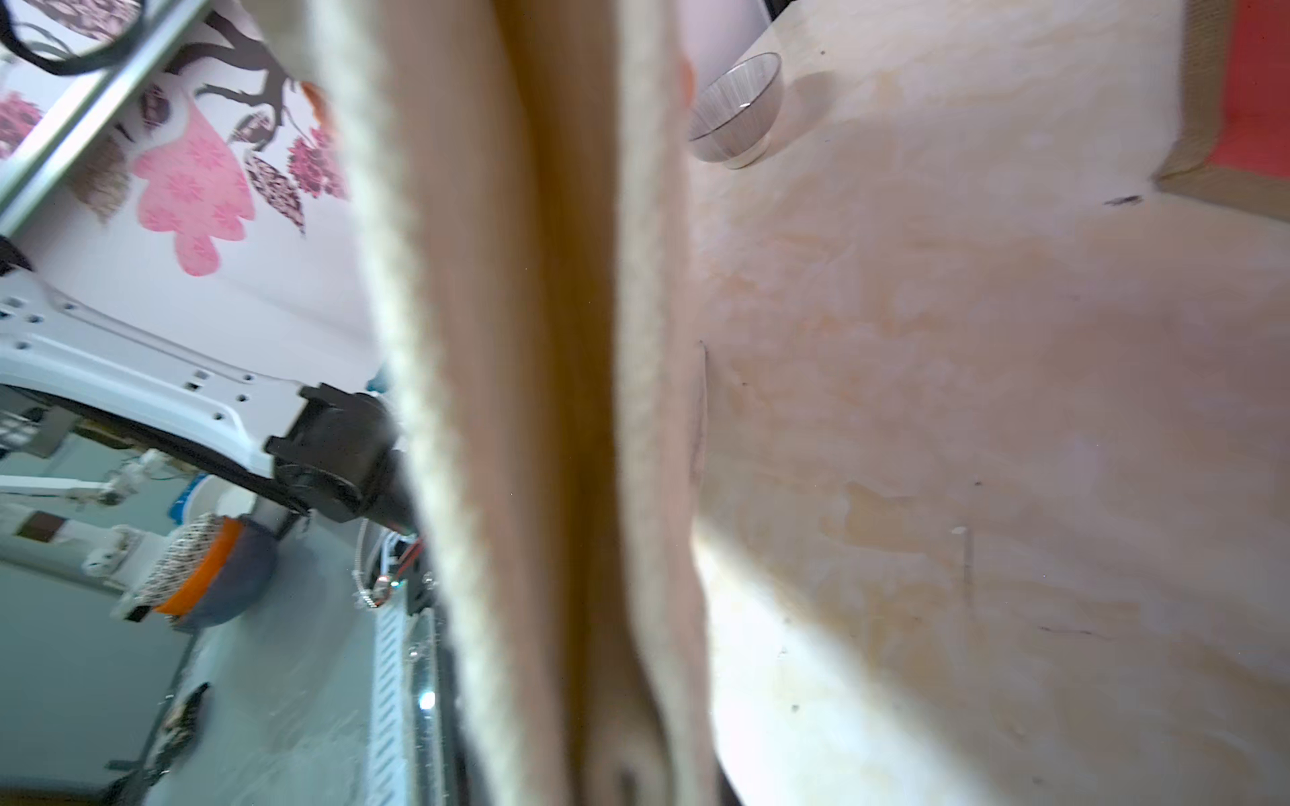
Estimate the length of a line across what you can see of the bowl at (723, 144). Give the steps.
True size: about 11.8 cm
Edges: (718, 161), (753, 56)
Size in pixels = sqrt((753 - 718)^2 + (161 - 56)^2) = 111 px
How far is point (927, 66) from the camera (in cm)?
38.0
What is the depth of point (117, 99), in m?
0.45
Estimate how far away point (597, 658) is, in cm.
6.6
